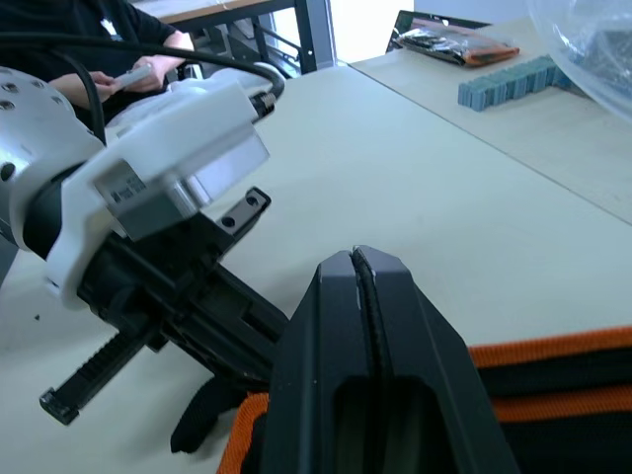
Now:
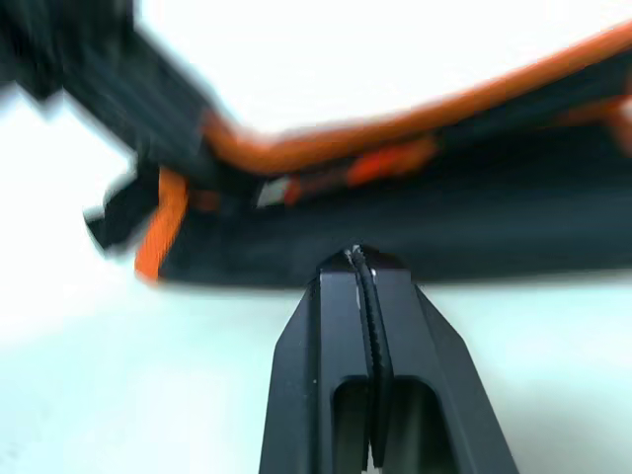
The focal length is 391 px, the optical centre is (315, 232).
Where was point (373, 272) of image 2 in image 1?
on the gripper
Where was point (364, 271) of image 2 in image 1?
on the gripper
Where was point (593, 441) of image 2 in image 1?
out of view
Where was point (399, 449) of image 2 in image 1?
on the gripper
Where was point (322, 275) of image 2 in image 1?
on the gripper
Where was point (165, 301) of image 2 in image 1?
out of view
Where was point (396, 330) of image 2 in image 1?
on the gripper
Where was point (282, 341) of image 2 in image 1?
on the gripper
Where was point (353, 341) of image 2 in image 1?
on the gripper
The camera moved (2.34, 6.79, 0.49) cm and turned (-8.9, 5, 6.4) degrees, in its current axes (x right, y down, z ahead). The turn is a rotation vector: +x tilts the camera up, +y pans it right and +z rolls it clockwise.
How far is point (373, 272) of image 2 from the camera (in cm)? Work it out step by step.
Same point in image 1: it moves with the camera, so can't triangulate
Estimated depth ≈ 7.5 cm
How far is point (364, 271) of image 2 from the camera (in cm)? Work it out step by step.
Same point in image 1: it moves with the camera, so can't triangulate
Estimated depth ≈ 7.7 cm
